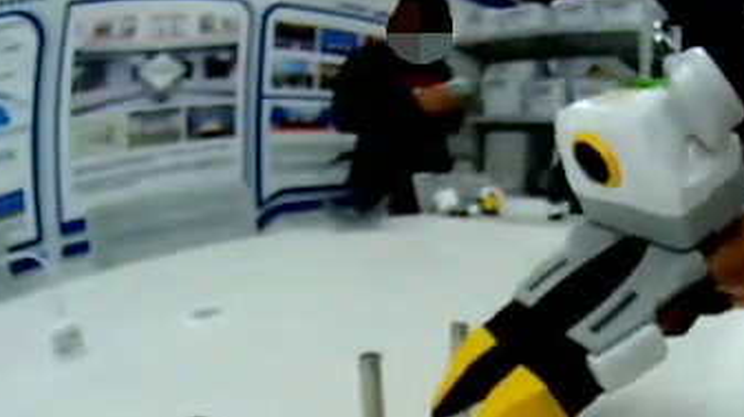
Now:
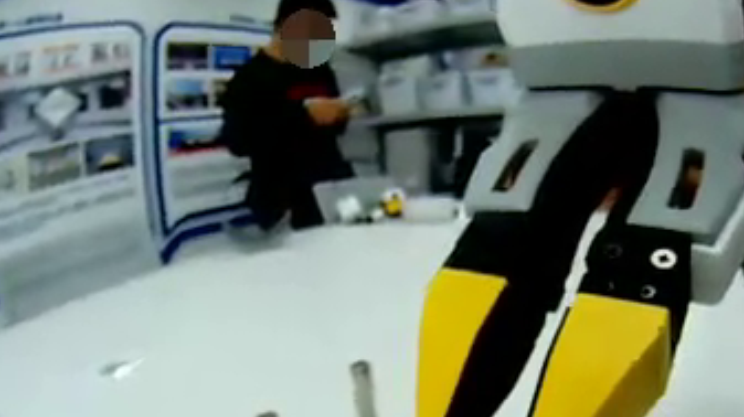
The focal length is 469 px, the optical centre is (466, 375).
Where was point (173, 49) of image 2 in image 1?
[281, 29]
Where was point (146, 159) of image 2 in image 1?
[247, 131]
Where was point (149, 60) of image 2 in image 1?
[256, 37]
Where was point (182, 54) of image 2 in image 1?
[289, 34]
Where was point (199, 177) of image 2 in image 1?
[298, 155]
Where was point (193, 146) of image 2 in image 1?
[294, 124]
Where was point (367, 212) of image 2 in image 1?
[463, 206]
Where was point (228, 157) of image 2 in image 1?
[331, 137]
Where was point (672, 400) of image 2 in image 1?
[741, 408]
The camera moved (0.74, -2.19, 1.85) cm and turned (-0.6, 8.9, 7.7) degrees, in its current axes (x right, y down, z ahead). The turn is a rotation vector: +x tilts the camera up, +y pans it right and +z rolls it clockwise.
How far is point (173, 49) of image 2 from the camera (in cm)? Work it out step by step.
Match in image 1: (281, 29)
Lens distortion: too large to triangulate
Depth ~ 152.0 cm
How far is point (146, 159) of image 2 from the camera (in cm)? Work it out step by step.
Match in image 1: (247, 131)
Lens distortion: too large to triangulate
Depth ~ 164.3 cm
